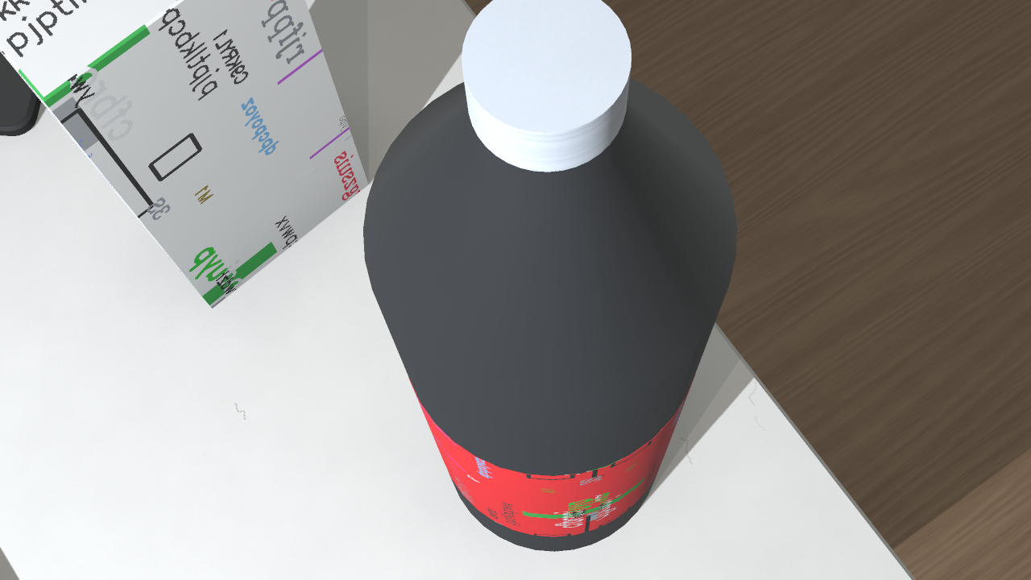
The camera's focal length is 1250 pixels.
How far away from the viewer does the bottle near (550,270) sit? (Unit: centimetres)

25.2 centimeters.

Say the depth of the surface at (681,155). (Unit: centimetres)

26.8 centimeters.

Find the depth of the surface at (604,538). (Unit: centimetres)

49.9 centimeters.

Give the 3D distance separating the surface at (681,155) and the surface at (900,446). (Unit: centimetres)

102.1 centimeters.

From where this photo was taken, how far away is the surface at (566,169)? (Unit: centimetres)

23.0 centimeters.

